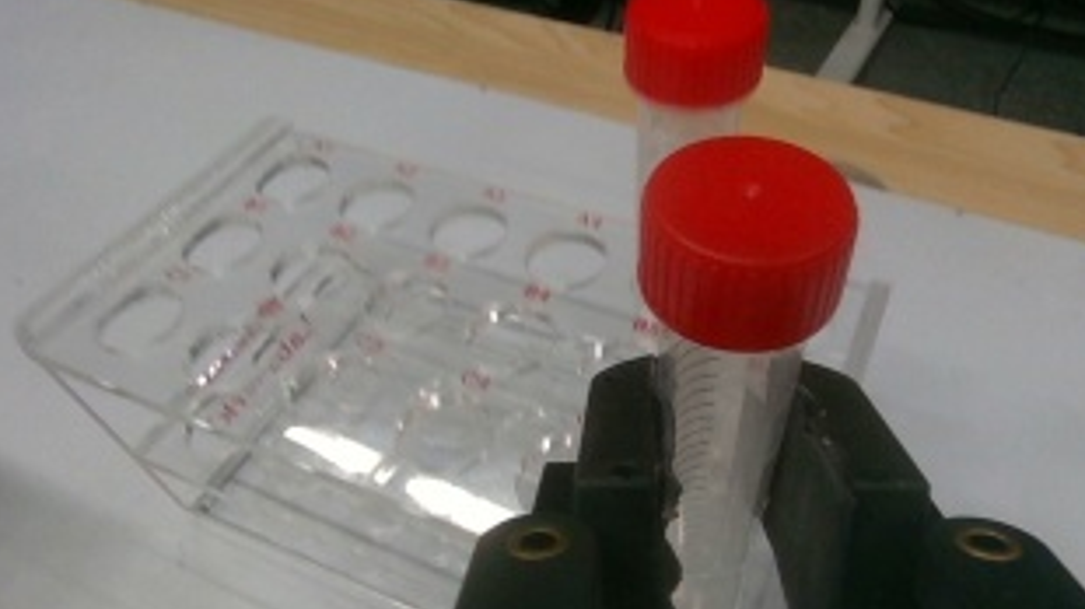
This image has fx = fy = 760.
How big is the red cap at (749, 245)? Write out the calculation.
True span ≈ 1.8 cm
Edges: (749, 138), (749, 351)
Span in pixels = 351 - 138 = 213 px
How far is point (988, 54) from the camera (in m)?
1.486
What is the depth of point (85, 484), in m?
0.209
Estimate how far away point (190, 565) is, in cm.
19.4
